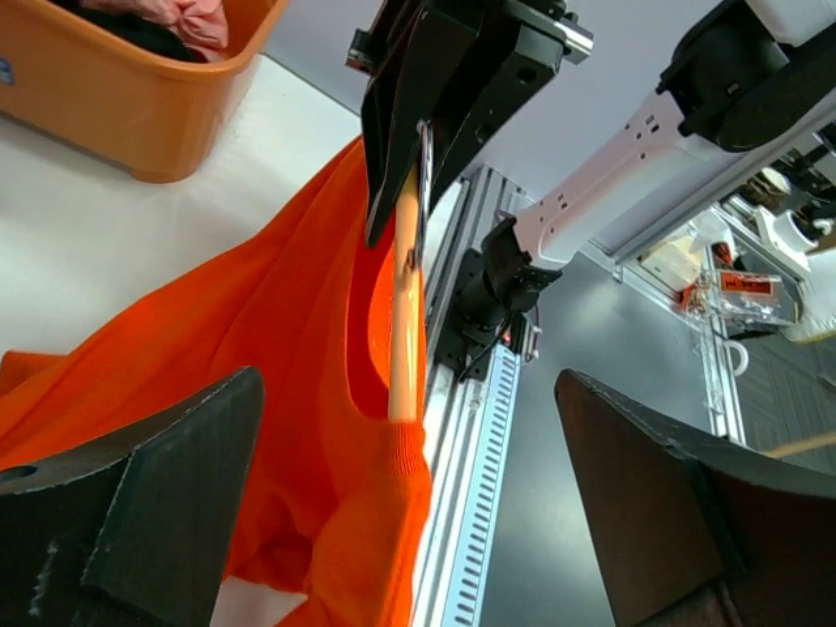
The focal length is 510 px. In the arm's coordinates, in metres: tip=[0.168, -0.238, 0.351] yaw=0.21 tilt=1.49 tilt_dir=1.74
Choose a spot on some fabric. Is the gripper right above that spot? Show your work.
Fabric: pixel (349, 528)
Going straight down, the gripper lands at: (211, 561)
Offset right in the image: about 0.017 m
Offset up in the image: about -0.021 m, after correcting for the viewing angle (in raw pixels, the point is above the landing spot)
Image right, in the arm's axes = (cos(yaw), sin(yaw)) = (cos(0.21), sin(0.21)) = (0.978, 0.208)
Image up, in the arm's axes = (-sin(yaw), cos(yaw)) = (-0.208, 0.978)
Move = offset right * image right + offset up * image up = 0.017 * (0.978, 0.208) + (-0.021) * (-0.208, 0.978) = (0.021, -0.017) m
New position = tip + move = (0.168, -0.238) + (0.021, -0.017) = (0.189, -0.255) m
Distance to move = sqrt(0.021^2 + (-0.017)^2) = 0.027 m
Lined up (within 0.02 m)? 0.027 >= 0.02, so no
